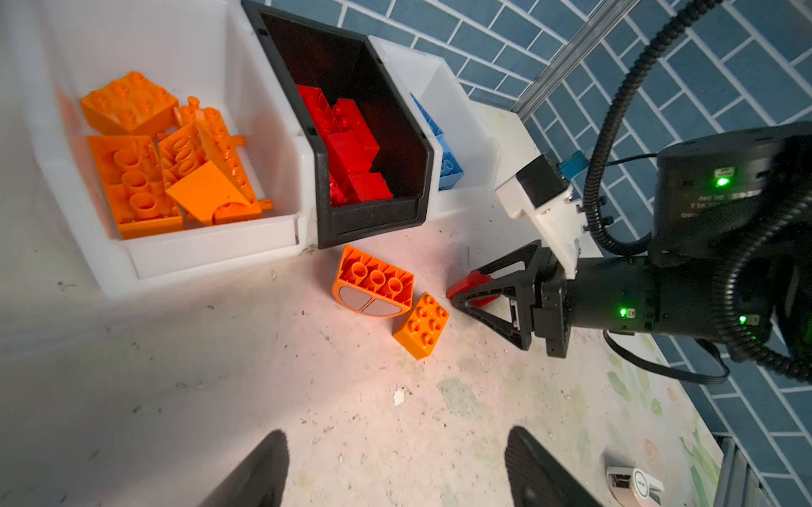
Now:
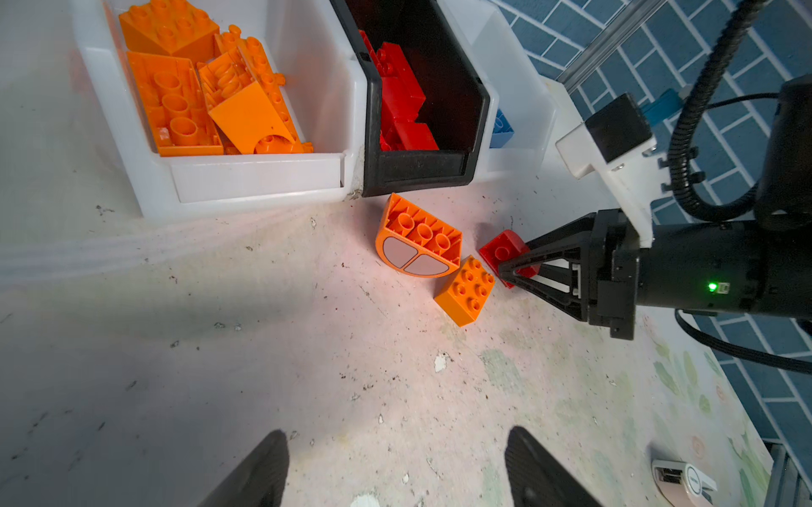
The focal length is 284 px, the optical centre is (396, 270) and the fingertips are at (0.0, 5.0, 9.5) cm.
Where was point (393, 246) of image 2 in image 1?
[348, 294]
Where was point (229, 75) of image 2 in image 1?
[187, 150]
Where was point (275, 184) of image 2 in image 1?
[231, 250]
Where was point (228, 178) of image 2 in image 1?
[185, 252]
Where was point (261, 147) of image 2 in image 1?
[220, 212]
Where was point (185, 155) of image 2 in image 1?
[143, 235]
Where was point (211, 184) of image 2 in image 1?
[168, 259]
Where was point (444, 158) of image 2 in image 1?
[395, 205]
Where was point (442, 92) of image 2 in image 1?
[393, 143]
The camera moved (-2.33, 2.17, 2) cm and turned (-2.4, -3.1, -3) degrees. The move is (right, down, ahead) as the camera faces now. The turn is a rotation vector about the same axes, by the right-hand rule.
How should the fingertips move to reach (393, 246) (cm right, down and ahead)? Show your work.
Same point in image 1: (348, 294)
Lens distortion: small, but non-square pixels can throw off triangulation
Depth ≈ 20.1 cm
Right of the camera = (x - centre x) · depth / focal length = (393 - 396) · 20.1 / 284 = -0.2 cm
Down from the camera = (y - centre y) · depth / focal length = (246 - 270) · 20.1 / 284 = -1.7 cm
From the fingertips = (right, down, depth) - fingertips = (-0.2, -1.7, 20.1) - (0.0, 5.0, 9.5) = (-0.2, -6.7, 10.6) cm
Between the fingers? no
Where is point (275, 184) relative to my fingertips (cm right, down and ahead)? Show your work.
Same point in image 1: (231, 250)
Lens distortion: small, but non-square pixels can throw off triangulation
Depth ≈ 16.4 cm
Right of the camera ≈ -7.0 cm
Down from the camera ≈ -4.7 cm
From the fingertips = (right, down, depth) - fingertips = (-7.0, -4.7, 16.4) - (0.0, 5.0, 9.5) = (-7.0, -9.7, 6.9) cm
Between the fingers? no
